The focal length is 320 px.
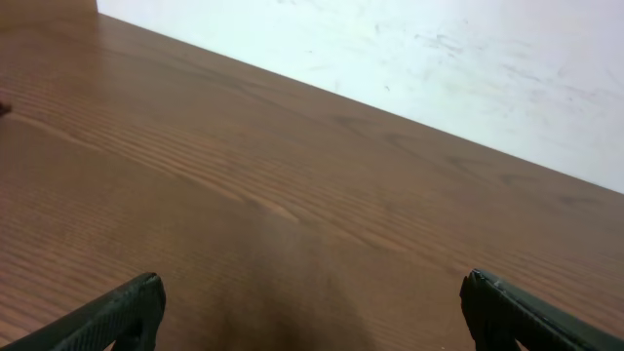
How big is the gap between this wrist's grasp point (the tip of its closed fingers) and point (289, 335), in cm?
16.8

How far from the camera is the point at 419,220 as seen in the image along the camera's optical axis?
15.07 inches

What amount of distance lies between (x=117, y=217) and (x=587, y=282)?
51.8 cm

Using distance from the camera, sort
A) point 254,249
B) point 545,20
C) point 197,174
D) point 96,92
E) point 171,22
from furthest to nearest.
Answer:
point 171,22 → point 545,20 → point 96,92 → point 197,174 → point 254,249

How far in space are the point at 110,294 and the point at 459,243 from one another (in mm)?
371

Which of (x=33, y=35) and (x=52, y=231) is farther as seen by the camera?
(x=33, y=35)

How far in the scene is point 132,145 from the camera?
1.154ft

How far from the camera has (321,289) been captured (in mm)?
276

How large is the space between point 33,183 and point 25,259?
0.085 meters

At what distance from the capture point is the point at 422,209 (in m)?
0.402

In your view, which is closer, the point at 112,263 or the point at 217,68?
the point at 112,263

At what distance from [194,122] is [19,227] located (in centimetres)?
21.7

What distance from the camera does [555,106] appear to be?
0.540 meters

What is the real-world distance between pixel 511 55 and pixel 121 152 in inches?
22.93

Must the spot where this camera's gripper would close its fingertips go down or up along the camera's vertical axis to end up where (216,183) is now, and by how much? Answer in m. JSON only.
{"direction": "up", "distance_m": 0.025}

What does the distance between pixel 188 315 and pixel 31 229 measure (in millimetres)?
146

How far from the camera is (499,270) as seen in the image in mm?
352

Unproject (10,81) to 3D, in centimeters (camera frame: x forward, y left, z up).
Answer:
(38.4, 37.3, 11.6)

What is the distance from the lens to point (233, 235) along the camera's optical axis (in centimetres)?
29.6

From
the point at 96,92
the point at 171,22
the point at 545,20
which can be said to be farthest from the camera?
the point at 171,22

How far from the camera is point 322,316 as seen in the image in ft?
0.843

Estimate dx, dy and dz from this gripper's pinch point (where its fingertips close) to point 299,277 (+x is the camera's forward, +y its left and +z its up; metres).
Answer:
(0.184, 0.012, -0.056)

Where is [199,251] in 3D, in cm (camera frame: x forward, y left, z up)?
(27.3, 10.0, -6.5)

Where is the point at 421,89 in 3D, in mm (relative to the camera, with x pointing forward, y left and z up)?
(573, -194, 157)

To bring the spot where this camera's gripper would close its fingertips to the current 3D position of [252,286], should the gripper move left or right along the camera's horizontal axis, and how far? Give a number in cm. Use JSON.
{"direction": "left", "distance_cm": 5.1}

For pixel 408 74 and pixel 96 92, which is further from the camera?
pixel 408 74

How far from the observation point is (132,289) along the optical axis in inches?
3.12
